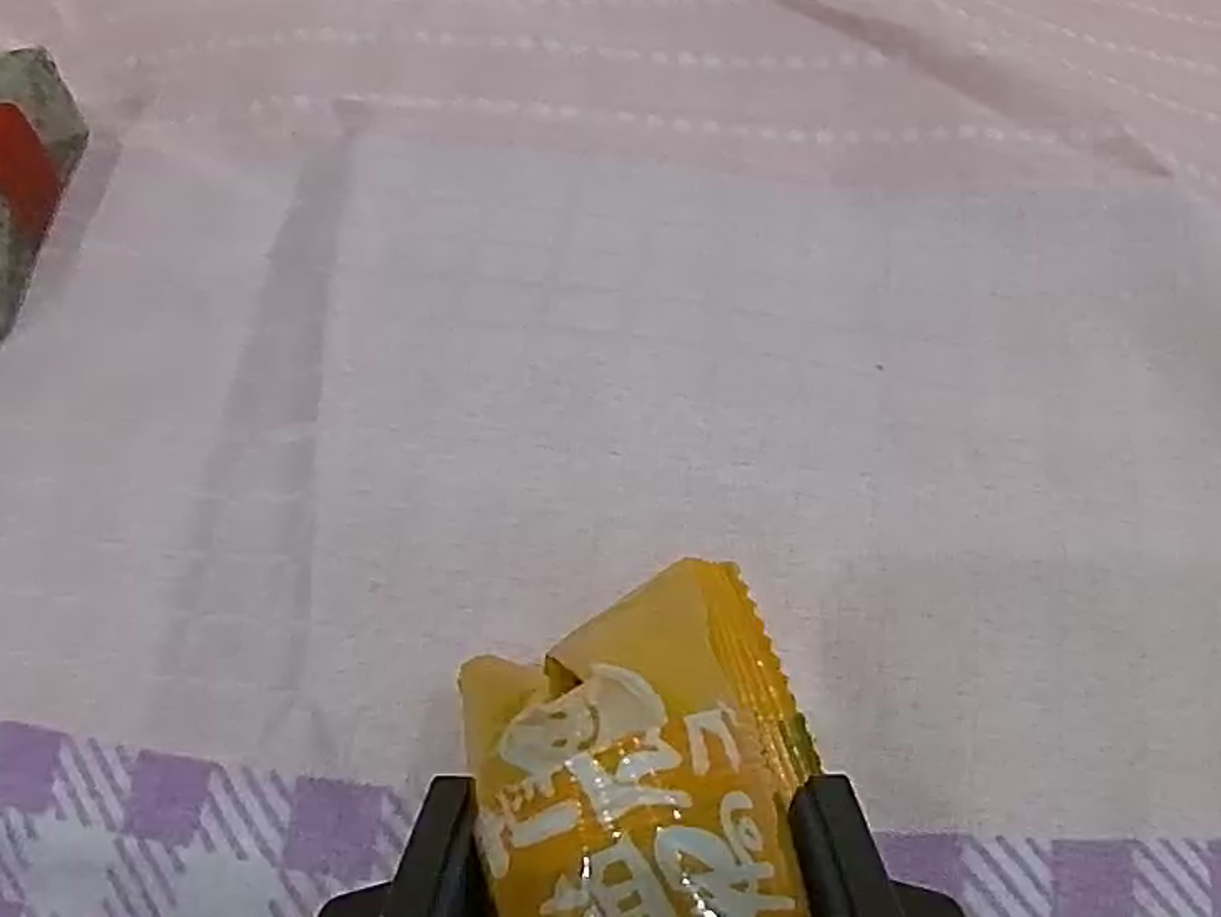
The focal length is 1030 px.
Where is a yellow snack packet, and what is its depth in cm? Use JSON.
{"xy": [639, 771], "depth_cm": 10.2}
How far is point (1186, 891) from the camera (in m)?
0.121
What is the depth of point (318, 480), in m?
0.148
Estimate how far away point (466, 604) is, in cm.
13.9
